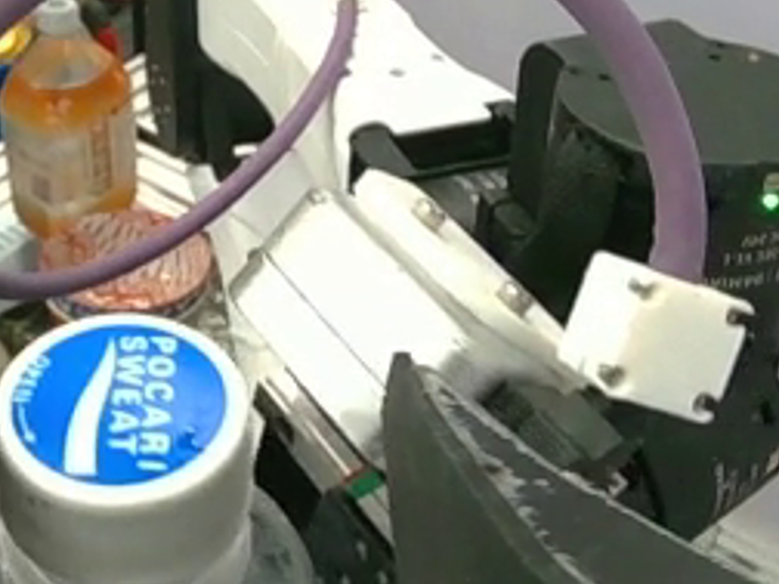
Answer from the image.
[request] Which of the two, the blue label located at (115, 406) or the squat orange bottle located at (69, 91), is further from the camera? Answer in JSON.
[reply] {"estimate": "squat orange bottle"}
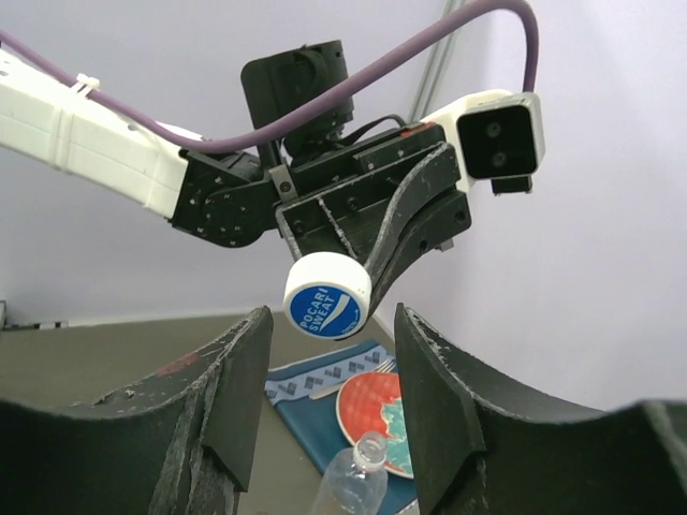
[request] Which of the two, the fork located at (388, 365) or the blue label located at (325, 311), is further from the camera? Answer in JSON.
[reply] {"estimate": "fork"}
